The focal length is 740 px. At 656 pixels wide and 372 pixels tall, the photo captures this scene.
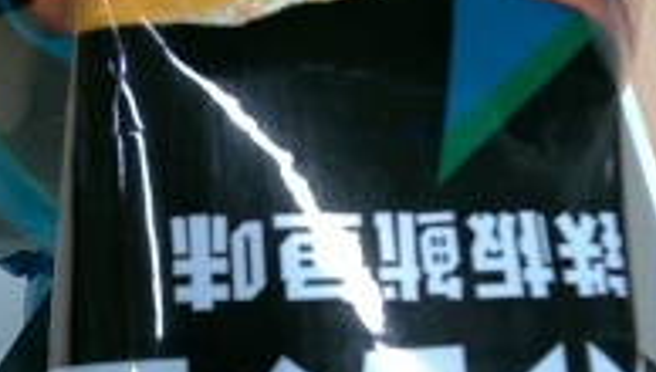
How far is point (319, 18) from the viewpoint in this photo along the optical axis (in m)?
0.065

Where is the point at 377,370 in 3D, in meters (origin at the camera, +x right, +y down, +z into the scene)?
(0.004, 0.015, 0.061)

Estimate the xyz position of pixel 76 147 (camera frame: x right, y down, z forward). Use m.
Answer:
(-0.022, -0.003, 0.063)

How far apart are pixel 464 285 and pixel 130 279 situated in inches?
1.12

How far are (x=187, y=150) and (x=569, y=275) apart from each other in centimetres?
3.5

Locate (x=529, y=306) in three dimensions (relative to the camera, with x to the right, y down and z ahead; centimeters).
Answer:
(1.7, 1.0, 6.5)

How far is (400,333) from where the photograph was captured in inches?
2.44

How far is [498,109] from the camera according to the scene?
68 millimetres

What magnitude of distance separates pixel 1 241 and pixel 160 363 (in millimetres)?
64

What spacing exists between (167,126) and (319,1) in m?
0.017

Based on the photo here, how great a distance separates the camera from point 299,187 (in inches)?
2.47

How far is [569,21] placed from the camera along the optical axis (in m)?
0.070

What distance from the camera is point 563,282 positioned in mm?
66

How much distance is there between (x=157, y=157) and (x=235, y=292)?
0.013 metres

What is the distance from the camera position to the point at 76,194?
2.45 inches

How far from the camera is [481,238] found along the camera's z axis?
6.5 cm

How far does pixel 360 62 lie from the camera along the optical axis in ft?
0.215
